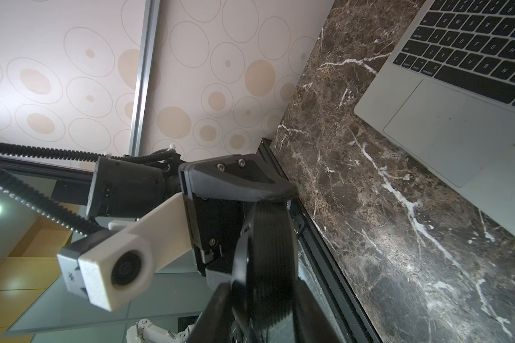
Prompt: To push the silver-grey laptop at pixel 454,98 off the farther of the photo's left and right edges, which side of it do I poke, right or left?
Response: right

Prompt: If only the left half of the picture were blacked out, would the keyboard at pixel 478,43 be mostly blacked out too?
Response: no

